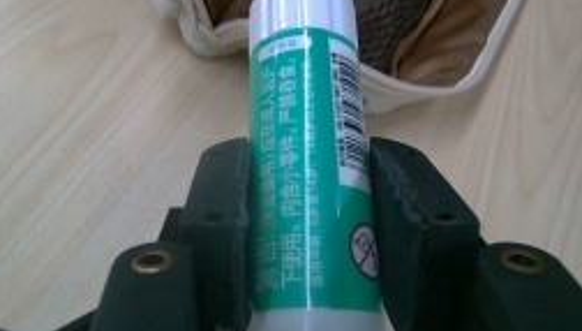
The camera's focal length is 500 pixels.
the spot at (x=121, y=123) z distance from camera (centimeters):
17.5
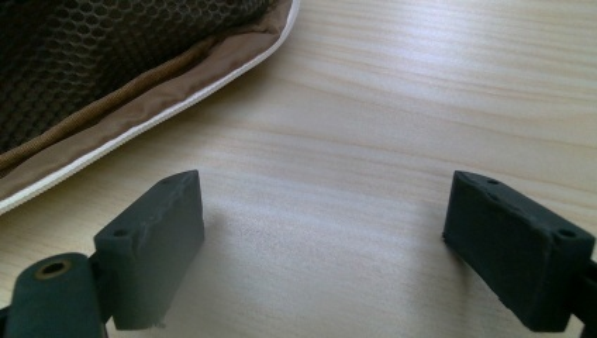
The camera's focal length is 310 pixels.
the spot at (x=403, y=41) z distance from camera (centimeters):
16.9
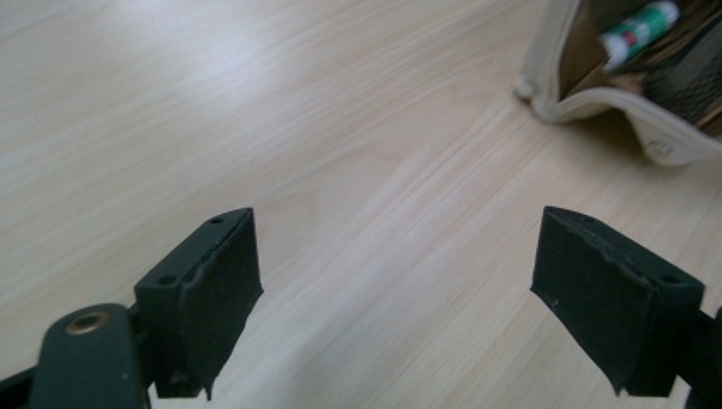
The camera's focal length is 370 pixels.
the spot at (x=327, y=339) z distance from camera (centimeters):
15.4
